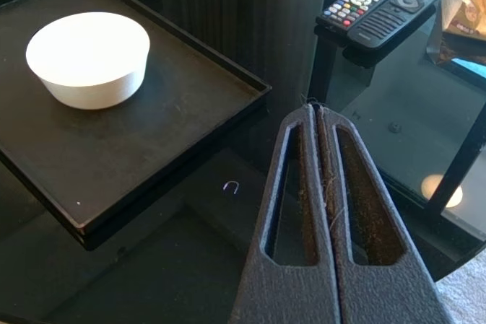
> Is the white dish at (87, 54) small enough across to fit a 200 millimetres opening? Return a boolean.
True
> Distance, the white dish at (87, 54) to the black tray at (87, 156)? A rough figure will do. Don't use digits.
One hundred fourteen millimetres.
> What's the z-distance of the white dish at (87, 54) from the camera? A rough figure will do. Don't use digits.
Four hundred eighty-five millimetres.
